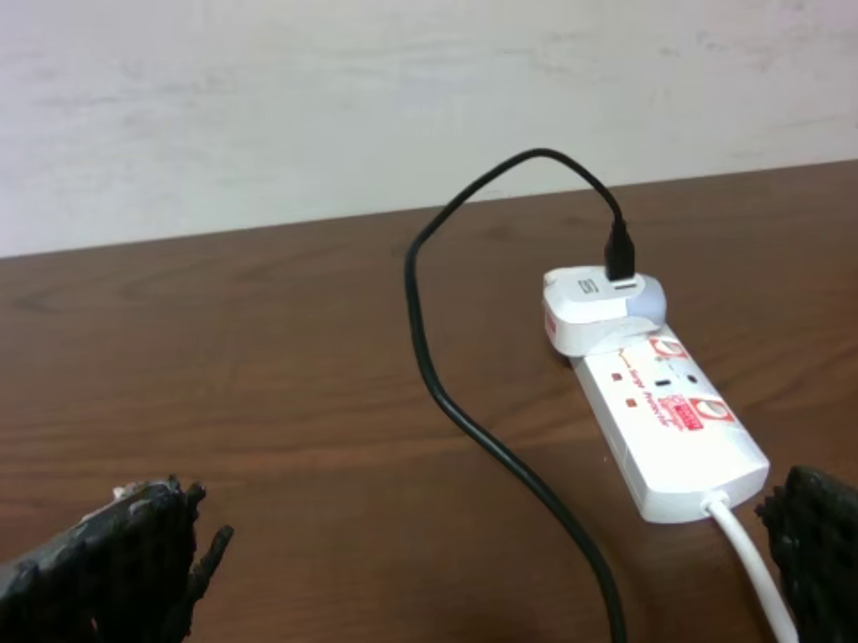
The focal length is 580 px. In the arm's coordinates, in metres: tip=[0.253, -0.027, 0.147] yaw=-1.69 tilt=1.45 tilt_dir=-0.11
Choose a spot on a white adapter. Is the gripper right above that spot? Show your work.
White adapter: at (592, 304)
Going straight down, the gripper lands: below the picture
Gap right in the picture: about 0.060 m
Gap up in the picture: about 0.223 m
Picture right, in the arm's axes = (cos(yaw), sin(yaw)) = (cos(-1.69), sin(-1.69)) = (-0.119, -0.993)
Picture up, in the arm's axes = (-sin(yaw), cos(yaw)) = (0.993, -0.119)
Move = gap right * picture right + gap up * picture up = 0.060 * (-0.119, -0.993) + 0.223 * (0.993, -0.119) = (0.214, -0.086) m
New position = tip + move = (0.253, -0.027) + (0.214, -0.086) = (0.467, -0.113) m
Length of the move = sqrt(0.214^2 + (-0.086)^2) = 0.231 m
Lined up (within 0.02 m)? 0.231 >= 0.02, so no
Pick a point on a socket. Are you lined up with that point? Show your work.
Socket: at (672, 420)
Going straight down, the gripper lands: below the picture
Gap right in the picture: about 0.089 m
Gap up in the picture: about 0.157 m
Picture right, in the arm's axes = (cos(yaw), sin(yaw)) = (cos(-1.69), sin(-1.69)) = (-0.119, -0.993)
Picture up, in the arm's axes = (-sin(yaw), cos(yaw)) = (0.993, -0.119)
Move = gap right * picture right + gap up * picture up = 0.089 * (-0.119, -0.993) + 0.157 * (0.993, -0.119) = (0.145, -0.107) m
New position = tip + move = (0.253, -0.027) + (0.145, -0.107) = (0.398, -0.134) m
Length of the move = sqrt(0.145^2 + (-0.107)^2) = 0.180 m
Lined up (within 0.02 m)? 0.180 >= 0.02, so no
